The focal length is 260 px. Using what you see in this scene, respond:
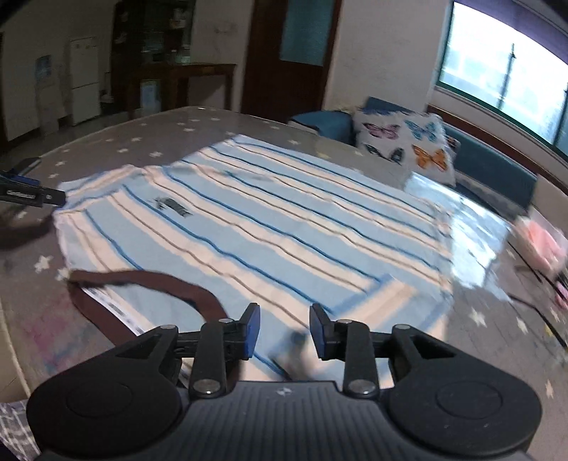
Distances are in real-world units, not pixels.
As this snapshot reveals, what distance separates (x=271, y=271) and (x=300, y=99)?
2.37m

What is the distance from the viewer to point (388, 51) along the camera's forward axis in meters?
1.41

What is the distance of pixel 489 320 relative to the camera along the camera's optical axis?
21.7 cm

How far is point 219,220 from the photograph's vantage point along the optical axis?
27.6 cm

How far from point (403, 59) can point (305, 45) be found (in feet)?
3.66

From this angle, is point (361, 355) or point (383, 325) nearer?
point (361, 355)

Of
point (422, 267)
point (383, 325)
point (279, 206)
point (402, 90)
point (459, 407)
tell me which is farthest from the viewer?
point (402, 90)

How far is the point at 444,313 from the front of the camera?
0.20 m

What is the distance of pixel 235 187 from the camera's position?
336mm

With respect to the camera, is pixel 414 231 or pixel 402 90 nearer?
pixel 414 231

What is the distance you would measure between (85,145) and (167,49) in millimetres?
3125

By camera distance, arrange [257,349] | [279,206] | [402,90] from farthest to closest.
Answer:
[402,90] → [279,206] → [257,349]

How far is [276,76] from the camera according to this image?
6.953ft

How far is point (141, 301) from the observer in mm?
180

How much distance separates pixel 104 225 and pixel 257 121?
1.706 ft

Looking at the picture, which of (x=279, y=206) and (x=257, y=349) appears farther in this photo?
(x=279, y=206)

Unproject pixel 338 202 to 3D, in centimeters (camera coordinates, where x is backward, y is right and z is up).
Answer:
(-34.8, 7.2, 6.2)

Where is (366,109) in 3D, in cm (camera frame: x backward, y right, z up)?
(-155.6, 55.3, 95.0)

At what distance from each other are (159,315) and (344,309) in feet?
0.47

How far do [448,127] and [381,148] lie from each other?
2.036 ft

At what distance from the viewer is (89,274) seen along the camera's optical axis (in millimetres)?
185

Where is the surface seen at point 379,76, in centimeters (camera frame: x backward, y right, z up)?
(-156.9, 70.1, 128.3)

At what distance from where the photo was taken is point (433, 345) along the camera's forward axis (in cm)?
7.2
